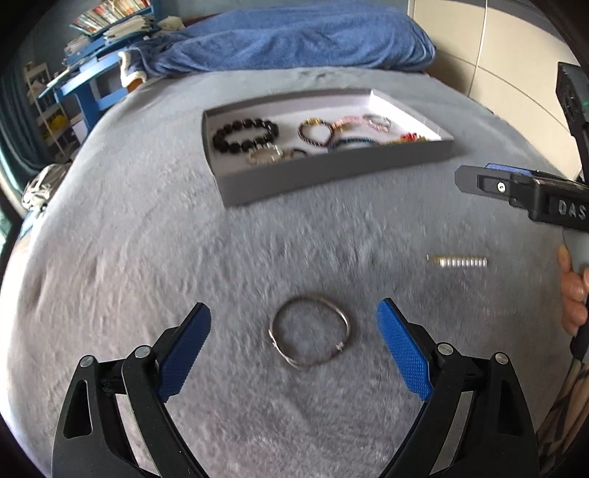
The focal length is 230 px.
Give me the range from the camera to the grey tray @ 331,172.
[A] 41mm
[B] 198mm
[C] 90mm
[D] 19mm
B
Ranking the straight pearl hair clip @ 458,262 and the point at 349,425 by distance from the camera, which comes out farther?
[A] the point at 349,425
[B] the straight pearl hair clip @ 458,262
B
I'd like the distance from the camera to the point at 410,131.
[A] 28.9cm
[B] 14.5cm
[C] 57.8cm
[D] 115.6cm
A
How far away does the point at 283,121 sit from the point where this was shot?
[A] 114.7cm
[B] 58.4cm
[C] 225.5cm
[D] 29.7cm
D
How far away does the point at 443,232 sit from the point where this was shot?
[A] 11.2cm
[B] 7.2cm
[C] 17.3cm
C
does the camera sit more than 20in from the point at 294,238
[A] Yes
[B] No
B
